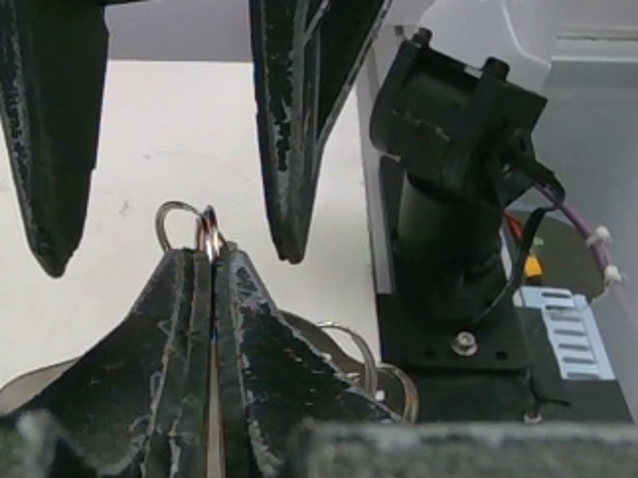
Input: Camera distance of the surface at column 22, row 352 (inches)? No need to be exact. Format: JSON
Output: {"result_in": 19}
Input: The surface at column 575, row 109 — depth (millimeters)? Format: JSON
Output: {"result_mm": 721}
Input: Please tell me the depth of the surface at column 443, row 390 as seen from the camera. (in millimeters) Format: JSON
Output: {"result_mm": 490}
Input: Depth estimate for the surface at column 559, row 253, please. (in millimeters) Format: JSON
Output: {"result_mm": 584}
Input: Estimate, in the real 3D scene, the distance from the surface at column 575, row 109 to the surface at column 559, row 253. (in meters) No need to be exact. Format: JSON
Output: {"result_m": 0.19}
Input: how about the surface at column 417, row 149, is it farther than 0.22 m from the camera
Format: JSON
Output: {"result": true}
